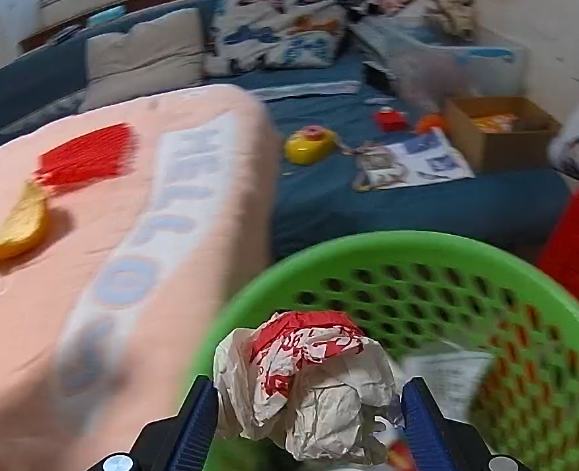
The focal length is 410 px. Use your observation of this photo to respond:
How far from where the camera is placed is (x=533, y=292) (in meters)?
0.247

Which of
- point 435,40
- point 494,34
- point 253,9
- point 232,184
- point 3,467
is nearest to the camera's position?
point 3,467

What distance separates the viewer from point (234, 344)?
119mm

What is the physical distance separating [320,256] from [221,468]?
0.152m

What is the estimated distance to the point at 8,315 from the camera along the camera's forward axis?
27.5 cm

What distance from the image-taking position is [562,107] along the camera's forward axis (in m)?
0.804

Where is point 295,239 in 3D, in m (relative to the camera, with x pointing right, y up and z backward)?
(0.011, -0.008, -0.791)

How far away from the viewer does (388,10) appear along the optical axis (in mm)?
1432

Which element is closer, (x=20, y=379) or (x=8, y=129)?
(x=20, y=379)

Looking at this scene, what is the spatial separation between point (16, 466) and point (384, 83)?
4.381 ft

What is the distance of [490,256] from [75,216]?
0.372 meters

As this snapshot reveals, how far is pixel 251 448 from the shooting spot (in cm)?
24.9

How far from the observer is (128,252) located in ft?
1.030

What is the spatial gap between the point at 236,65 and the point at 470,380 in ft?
5.477

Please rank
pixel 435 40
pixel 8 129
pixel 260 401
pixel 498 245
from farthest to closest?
pixel 8 129 > pixel 435 40 > pixel 498 245 > pixel 260 401

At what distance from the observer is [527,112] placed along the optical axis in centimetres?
93.3

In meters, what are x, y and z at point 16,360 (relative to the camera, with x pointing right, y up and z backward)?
(-0.202, -0.084, -0.239)

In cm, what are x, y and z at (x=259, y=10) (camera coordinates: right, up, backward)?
(-14.2, 101.4, -162.7)

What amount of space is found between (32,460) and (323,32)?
5.983 feet

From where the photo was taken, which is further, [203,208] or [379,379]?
[203,208]

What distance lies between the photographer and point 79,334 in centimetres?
25.2

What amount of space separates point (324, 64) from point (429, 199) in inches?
40.36
